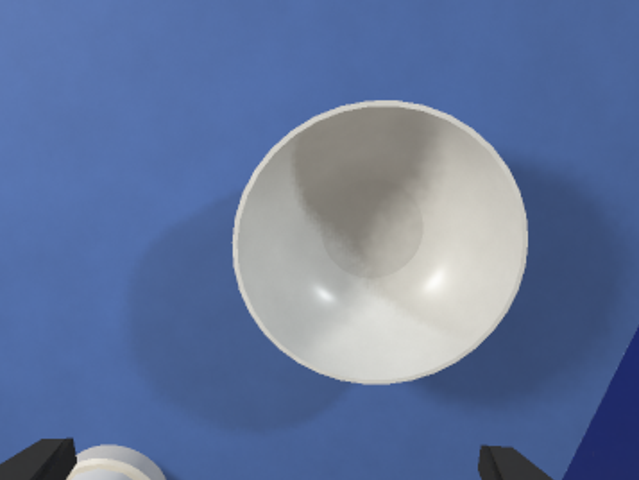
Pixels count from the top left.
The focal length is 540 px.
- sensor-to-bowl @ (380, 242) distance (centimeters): 37.7
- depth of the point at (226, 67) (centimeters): 35.3
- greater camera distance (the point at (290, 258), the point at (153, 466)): point at (153, 466)
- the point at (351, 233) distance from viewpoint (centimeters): 37.6
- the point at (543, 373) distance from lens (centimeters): 40.5
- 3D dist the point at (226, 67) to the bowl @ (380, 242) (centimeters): 15.5
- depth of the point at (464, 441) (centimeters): 42.2
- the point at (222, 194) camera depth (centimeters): 37.5
